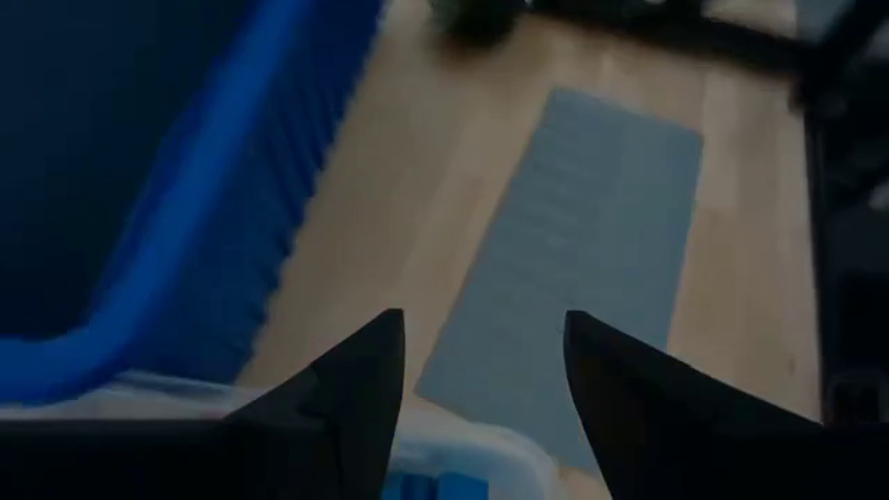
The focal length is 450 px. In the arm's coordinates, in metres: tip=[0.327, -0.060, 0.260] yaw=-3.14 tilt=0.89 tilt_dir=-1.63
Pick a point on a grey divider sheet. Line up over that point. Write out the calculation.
Grey divider sheet: at (584, 264)
Spot straight below the gripper: (435, 461)
Offset right in the image ~ 0.138 m
Offset up in the image ~ 0.171 m
Image right, in the arm's axes = (cos(yaw), sin(yaw)) = (cos(-3.14), sin(-3.14)) = (-1.000, -0.002)
Image up, in the arm's axes = (-sin(yaw), cos(yaw)) = (0.002, -1.000)
Move = offset right * image right + offset up * image up = 0.138 * (-1.000, -0.002) + 0.171 * (0.002, -1.000) = (-0.138, -0.171) m
New position = tip + move = (0.327, -0.060) + (-0.138, -0.171) = (0.189, -0.231) m
Length of the move = sqrt((-0.138)**2 + (-0.171)**2) = 0.220 m
Lined up before the move (within 0.02 m)? 0.220 >= 0.02, so no
